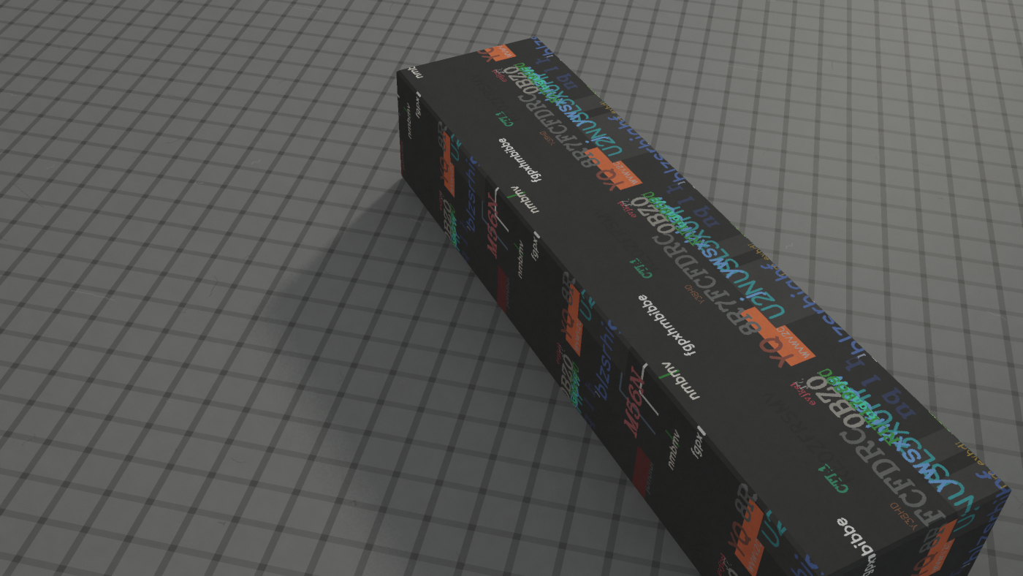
Query: Give me the direct distance from the surface at (293,366) to the surface at (682,527).
Result: 11.3 centimeters
Query: Is the surface at (502,163) in excess of 16 centimeters from the lens? Yes or no?
Result: yes
Query: What depth does the camera see the surface at (182,305) at?
Result: 32.2 centimeters
